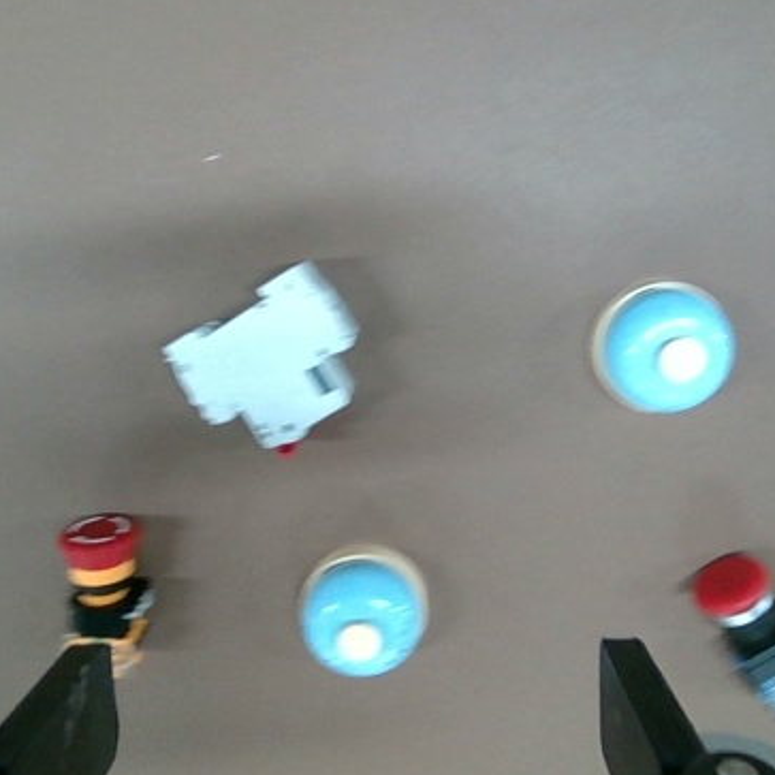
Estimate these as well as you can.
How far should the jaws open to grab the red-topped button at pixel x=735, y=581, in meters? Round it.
0.04 meters
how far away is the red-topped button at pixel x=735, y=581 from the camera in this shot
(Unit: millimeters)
408 millimeters
